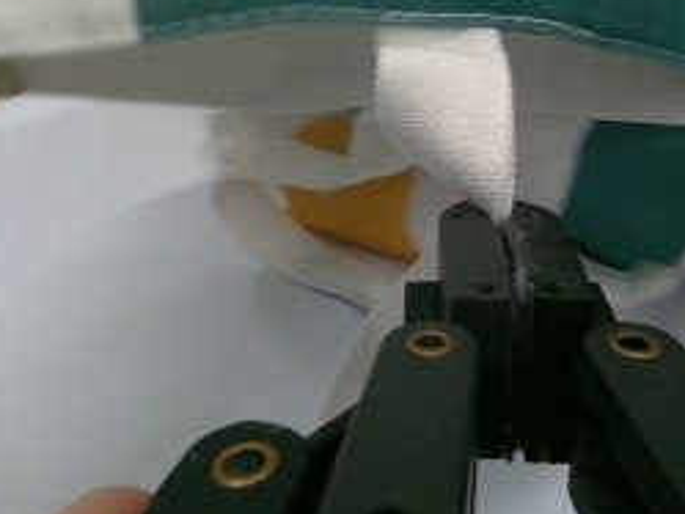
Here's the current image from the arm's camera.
> How far does the camera sit from the spot at pixel (180, 303)?
24.7 centimetres
> camera to the spot at pixel (259, 262) distance pls
26.2 centimetres
> Distance of the spot at pixel (72, 443) from the lens?
20.8 centimetres
> Which is the closer of the two, the spot at pixel (182, 254) or the spot at pixel (155, 446)?
the spot at pixel (155, 446)
